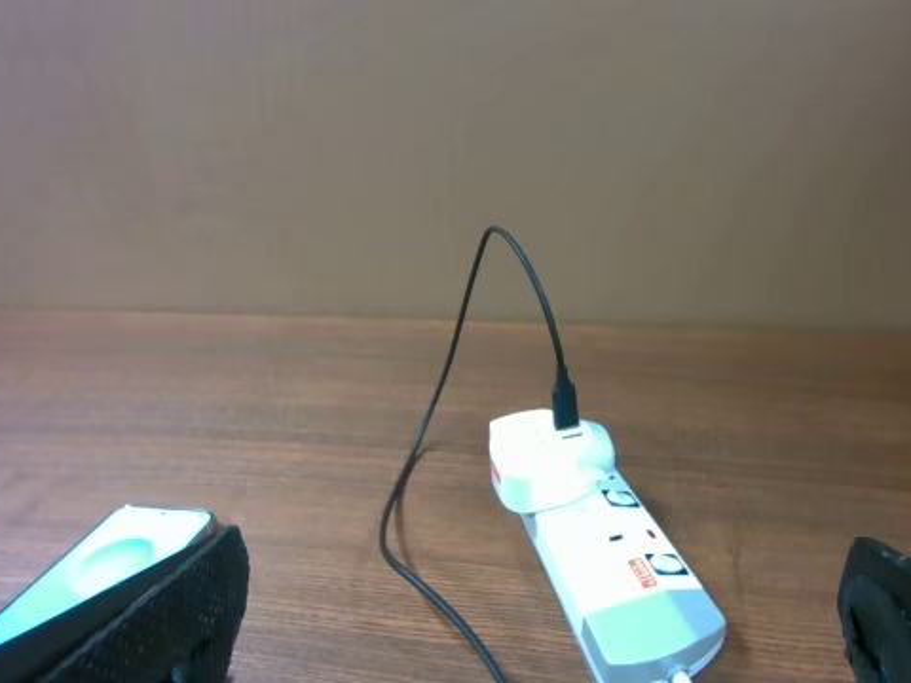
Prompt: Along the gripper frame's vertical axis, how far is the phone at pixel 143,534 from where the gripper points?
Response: down: 18.0 cm

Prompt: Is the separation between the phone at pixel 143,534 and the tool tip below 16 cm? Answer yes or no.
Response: no

